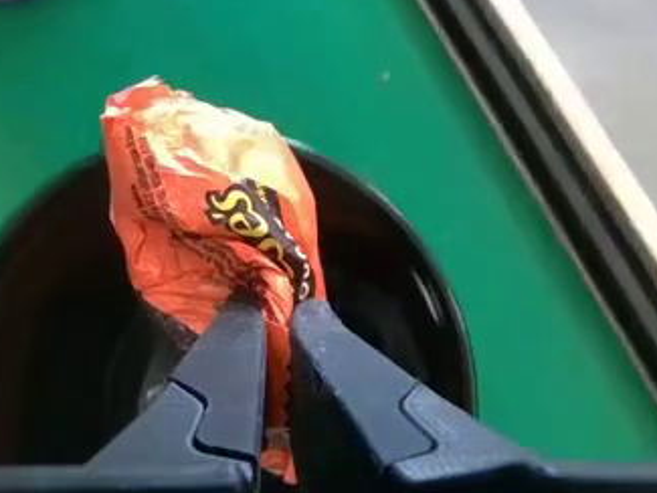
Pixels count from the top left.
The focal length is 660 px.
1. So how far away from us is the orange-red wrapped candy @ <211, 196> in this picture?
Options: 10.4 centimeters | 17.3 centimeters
10.4 centimeters
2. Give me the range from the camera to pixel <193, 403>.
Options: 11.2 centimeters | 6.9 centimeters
6.9 centimeters
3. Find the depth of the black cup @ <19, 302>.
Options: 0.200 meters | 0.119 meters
0.200 meters
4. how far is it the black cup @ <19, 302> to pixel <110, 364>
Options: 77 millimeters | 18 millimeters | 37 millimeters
77 millimeters
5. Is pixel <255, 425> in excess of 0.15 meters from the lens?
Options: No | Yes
No
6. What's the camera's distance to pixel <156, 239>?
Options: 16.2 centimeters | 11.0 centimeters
11.0 centimeters
